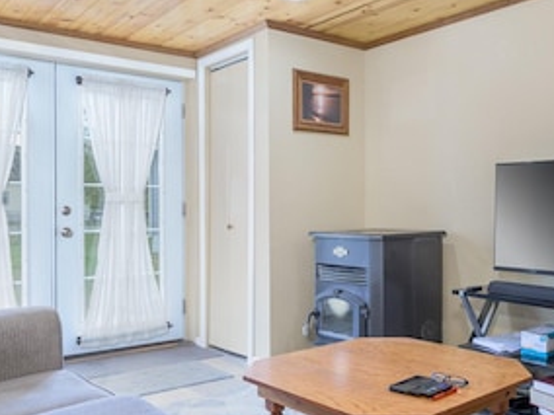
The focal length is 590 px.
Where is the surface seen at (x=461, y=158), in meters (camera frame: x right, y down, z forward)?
(1.13, -0.30, 3.50)

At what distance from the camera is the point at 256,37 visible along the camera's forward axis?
12.9 ft

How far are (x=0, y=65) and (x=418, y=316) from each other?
9.97 ft

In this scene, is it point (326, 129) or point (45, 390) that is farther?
point (326, 129)

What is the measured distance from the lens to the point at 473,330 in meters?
3.07

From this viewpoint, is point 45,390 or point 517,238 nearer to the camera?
point 45,390

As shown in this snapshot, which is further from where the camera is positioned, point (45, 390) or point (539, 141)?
point (539, 141)

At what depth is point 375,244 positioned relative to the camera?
3.30 metres

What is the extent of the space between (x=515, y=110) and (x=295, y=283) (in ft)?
5.77

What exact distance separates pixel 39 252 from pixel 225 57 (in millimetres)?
1807

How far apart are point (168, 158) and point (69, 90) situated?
2.66 ft

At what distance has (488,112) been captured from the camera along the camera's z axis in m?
3.33

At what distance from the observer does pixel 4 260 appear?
406cm

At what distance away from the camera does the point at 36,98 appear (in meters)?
4.19

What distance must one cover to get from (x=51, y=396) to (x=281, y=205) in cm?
202

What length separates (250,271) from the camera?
3.96m

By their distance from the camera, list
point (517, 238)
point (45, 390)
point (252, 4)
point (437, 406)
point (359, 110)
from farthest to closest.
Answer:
1. point (359, 110)
2. point (252, 4)
3. point (517, 238)
4. point (45, 390)
5. point (437, 406)

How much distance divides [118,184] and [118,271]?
63 cm

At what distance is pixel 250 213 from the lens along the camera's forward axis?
3.99 metres

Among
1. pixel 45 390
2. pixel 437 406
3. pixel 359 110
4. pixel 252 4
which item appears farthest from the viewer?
pixel 359 110

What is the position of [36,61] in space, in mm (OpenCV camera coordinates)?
(-1540, -952, 4193)

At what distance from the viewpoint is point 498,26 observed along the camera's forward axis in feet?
10.8

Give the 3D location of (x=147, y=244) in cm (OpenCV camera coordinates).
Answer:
(-93, 28, 459)
